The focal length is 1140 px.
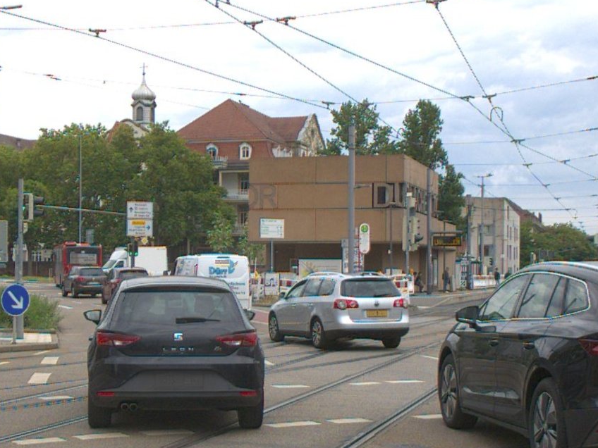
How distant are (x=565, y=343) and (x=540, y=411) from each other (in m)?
0.90

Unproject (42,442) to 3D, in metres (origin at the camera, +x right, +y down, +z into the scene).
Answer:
(-2.27, 1.85, 9.93)

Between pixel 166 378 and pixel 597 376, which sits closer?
pixel 597 376

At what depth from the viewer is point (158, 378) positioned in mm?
10046

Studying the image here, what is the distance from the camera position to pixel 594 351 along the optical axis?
27.3ft

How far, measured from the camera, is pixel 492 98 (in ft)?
92.5

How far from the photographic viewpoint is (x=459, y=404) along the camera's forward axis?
1149 centimetres

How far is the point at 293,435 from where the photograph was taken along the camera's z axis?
10516 mm

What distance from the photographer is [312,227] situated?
65.5 metres

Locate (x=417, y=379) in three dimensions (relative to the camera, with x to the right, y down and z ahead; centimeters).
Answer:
(166, 210, 1616)

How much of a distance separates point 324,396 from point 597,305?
567 centimetres

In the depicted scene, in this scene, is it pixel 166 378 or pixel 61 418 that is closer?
pixel 166 378

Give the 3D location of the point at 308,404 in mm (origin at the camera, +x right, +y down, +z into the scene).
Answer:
(111, 1969, 12988)

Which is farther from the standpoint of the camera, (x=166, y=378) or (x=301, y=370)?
(x=301, y=370)

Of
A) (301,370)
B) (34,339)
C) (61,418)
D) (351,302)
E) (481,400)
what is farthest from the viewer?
(34,339)

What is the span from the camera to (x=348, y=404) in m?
13.0

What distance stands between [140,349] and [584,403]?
391 cm

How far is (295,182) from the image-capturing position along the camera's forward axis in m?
65.8

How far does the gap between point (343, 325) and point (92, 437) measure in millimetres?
12250

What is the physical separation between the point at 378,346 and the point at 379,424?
11610 mm

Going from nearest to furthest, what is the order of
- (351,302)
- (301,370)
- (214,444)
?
(214,444) → (301,370) → (351,302)

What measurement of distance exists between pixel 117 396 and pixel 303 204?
5568cm

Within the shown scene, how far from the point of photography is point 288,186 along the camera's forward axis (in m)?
66.0
